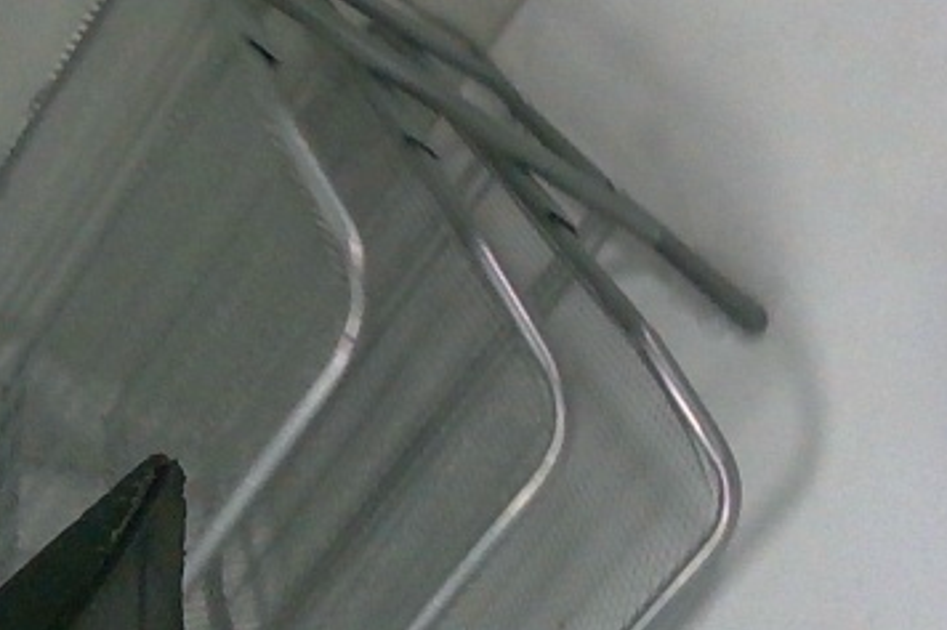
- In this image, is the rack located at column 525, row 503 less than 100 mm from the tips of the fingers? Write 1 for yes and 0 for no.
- 0
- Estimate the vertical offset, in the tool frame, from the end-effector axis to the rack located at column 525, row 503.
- down 130 mm
